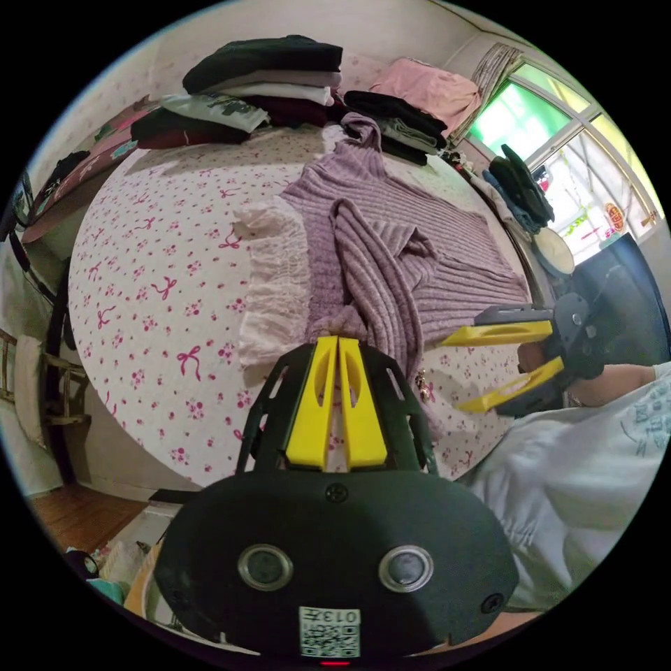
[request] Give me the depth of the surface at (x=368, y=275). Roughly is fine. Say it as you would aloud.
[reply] Eighteen centimetres.
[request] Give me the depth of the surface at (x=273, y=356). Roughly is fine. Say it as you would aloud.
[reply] Fifteen centimetres.
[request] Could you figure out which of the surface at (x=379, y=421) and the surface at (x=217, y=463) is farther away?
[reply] The surface at (x=217, y=463).
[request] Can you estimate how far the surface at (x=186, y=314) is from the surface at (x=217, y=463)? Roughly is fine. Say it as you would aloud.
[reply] Thirteen centimetres.
